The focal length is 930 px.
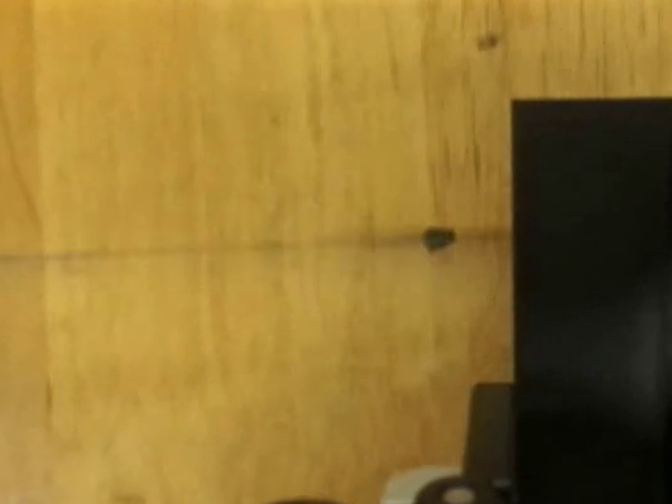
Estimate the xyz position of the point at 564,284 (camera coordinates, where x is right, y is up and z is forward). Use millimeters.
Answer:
(36, -5, 144)

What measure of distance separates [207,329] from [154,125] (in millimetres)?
42

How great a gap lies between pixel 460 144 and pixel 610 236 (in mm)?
56

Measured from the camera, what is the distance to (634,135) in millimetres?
140

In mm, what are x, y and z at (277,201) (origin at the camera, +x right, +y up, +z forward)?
(-11, 10, 195)

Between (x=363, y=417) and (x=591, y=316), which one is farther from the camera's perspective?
(x=363, y=417)

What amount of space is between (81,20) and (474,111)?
8.1 centimetres

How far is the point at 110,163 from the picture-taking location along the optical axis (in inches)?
7.88

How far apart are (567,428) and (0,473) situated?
0.115 m

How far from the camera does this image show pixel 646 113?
0.139m

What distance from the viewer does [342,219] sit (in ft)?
0.632

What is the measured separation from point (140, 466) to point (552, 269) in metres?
0.096

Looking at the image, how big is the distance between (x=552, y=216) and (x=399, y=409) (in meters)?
0.061

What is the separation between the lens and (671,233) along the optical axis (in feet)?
0.474

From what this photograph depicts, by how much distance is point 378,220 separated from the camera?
0.192 meters

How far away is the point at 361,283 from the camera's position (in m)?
0.191

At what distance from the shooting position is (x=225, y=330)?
0.636 feet

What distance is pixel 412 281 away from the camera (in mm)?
190

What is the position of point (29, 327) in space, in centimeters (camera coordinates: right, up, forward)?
(-5.9, -1.5, 19.9)

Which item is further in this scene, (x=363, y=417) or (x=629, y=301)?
(x=363, y=417)
